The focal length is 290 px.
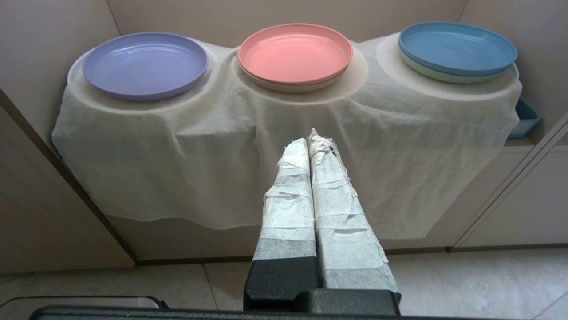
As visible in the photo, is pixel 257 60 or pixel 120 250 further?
pixel 120 250

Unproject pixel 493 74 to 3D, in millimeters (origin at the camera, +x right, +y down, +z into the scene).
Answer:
(337, -141, 458)

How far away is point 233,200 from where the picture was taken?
0.512m

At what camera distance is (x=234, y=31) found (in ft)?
2.127

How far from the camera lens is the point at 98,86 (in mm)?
427

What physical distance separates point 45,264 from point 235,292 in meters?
0.452

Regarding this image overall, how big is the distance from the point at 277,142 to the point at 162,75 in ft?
0.760

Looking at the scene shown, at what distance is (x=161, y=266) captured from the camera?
0.750 meters

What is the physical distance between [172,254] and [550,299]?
3.078 feet

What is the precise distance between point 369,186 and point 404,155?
0.079 meters

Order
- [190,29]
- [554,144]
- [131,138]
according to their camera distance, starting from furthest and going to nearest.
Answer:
[190,29]
[554,144]
[131,138]

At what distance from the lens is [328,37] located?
1.750 feet

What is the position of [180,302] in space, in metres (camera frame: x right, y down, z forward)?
(-0.256, 0.346, 0.699)

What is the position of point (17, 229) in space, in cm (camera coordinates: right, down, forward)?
(-51.9, 13.2, 55.2)

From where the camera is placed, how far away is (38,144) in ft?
1.348

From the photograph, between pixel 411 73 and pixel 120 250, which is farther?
pixel 120 250

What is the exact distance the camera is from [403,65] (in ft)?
1.675

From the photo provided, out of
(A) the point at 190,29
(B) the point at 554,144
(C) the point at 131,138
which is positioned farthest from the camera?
(A) the point at 190,29

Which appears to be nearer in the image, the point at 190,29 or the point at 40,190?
the point at 40,190

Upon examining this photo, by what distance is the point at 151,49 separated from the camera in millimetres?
532

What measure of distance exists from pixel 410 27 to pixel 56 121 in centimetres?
63.9

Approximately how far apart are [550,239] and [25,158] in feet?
3.854

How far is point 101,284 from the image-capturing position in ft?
2.379
